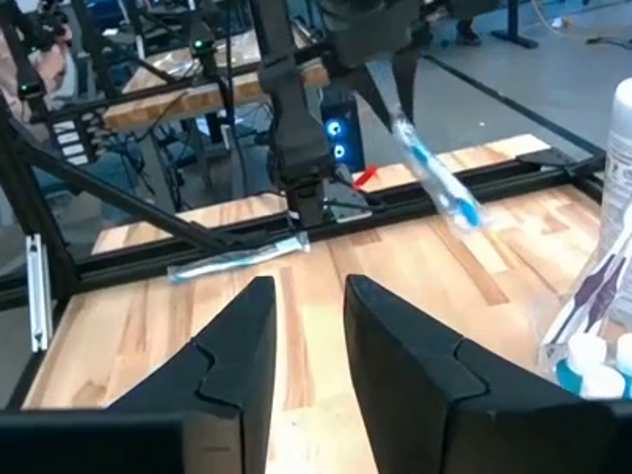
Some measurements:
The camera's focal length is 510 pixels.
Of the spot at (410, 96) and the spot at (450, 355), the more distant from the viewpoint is the spot at (410, 96).
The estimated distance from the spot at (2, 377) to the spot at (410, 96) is 2033 millimeters.
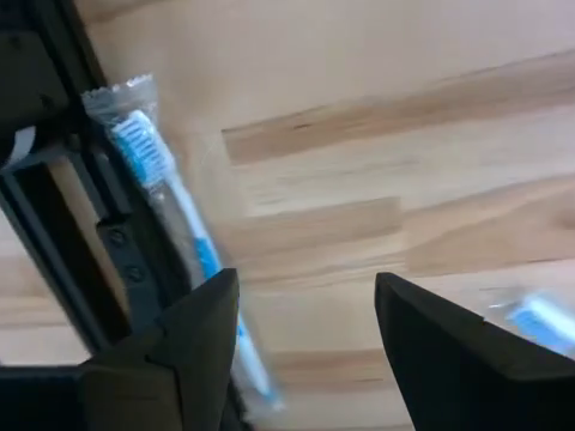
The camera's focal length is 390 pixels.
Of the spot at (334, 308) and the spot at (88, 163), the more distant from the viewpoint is the spot at (334, 308).
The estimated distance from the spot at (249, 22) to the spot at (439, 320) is 123 millimeters.
